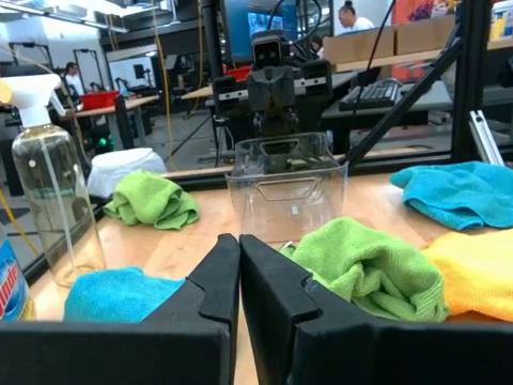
To bring the bright green microfiber towel at 362,262 to the orange cloth at 491,263, is the motion to the right or to the left in the image? Right.
down or up in the image to bring the gripper closer to the bright green microfiber towel at 362,262? Down.
Moving the gripper 7 cm ahead, are its fingertips carried past the bright green microfiber towel at 362,262? No.
